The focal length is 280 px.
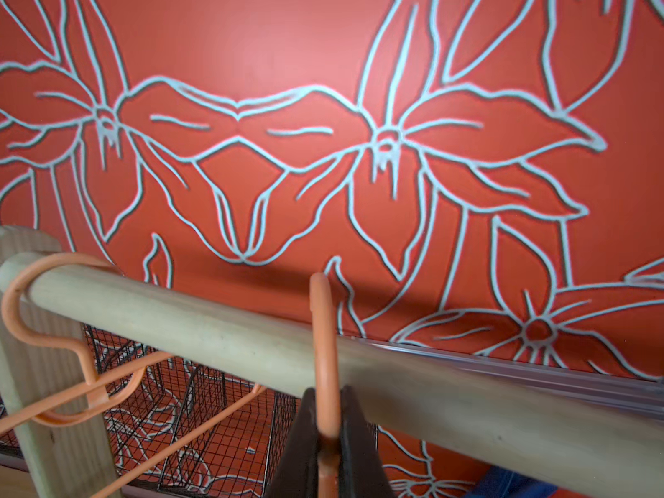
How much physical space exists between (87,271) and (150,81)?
27.2 centimetres

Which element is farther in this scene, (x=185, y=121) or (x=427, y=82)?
(x=185, y=121)

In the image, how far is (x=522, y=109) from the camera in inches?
11.41

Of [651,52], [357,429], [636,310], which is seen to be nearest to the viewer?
[357,429]

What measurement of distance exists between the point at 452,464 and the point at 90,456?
49.0 cm

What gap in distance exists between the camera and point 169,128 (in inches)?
13.68

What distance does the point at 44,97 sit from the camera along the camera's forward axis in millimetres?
358

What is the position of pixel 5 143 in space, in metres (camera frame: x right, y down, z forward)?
(-0.462, -0.140, 0.389)

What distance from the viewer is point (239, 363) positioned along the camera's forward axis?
13.1cm

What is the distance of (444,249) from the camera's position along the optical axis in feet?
1.150

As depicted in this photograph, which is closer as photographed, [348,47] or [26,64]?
[348,47]

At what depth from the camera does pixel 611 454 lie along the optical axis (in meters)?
0.098

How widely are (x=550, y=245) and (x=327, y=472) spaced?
36.8cm

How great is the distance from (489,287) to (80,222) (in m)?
0.586

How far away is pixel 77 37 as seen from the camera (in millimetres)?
328

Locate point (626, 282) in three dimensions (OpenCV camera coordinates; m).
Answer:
(0.349, 0.037, 0.335)

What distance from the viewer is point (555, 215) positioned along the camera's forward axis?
12.63 inches
